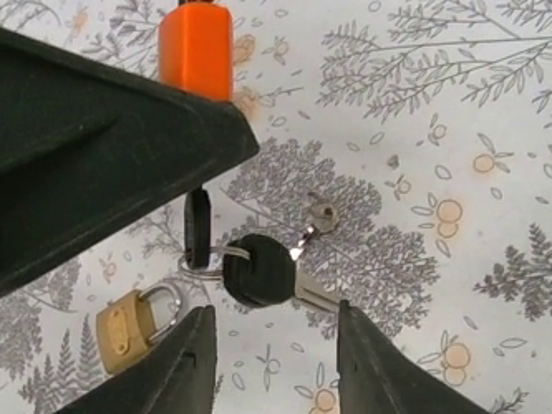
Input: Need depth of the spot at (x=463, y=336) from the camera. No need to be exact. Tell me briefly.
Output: Seen from the camera, the spot at (x=463, y=336) lies at a depth of 10 in.
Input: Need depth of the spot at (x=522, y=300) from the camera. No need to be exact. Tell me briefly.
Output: Seen from the camera, the spot at (x=522, y=300) lies at a depth of 10 in.
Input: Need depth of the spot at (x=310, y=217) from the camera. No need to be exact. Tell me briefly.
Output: Seen from the camera, the spot at (x=310, y=217) lies at a depth of 12 in.
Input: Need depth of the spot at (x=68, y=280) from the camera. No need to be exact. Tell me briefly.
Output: Seen from the camera, the spot at (x=68, y=280) lies at a depth of 16 in.
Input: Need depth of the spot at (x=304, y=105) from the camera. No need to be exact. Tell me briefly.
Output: Seen from the camera, the spot at (x=304, y=105) lies at a depth of 13 in.
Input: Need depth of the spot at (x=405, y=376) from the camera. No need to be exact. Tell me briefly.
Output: Seen from the camera, the spot at (x=405, y=376) lies at a depth of 4 in.
